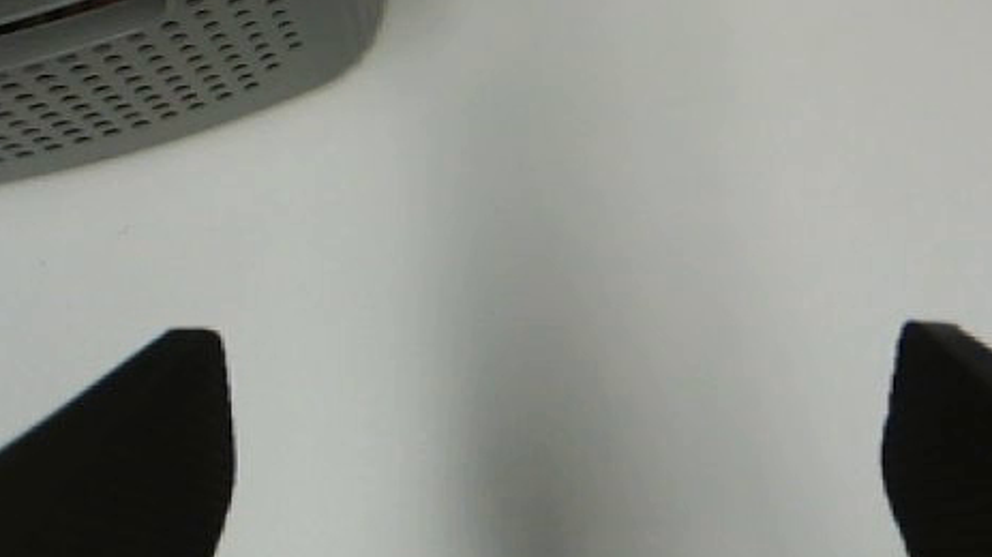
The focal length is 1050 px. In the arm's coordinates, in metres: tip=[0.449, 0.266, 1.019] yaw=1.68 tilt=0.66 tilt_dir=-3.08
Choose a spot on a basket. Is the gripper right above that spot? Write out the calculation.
Basket: at (136, 65)
Spot straight below the gripper: (507, 431)
Error right in the picture ≈ -0.128 m
Error up in the picture ≈ 0.115 m
Picture right, in the arm's axes = (cos(yaw), sin(yaw)) = (cos(1.68), sin(1.68)) = (-0.109, 0.994)
Picture up, in the arm's axes = (-sin(yaw), cos(yaw)) = (-0.994, -0.109)
Move = error right × picture right + error up × picture up = -0.128 × (-0.109, 0.994) + 0.115 × (-0.994, -0.109) = (-0.100, -0.140) m
Target = tip + move = (0.449, 0.266) + (-0.100, -0.140) = (0.349, 0.126) m
Length of the move = √((-0.100)² + (-0.140)²) = 0.172 m
Lined up (within 0.02 m)? 0.172 ≥ 0.02, so no
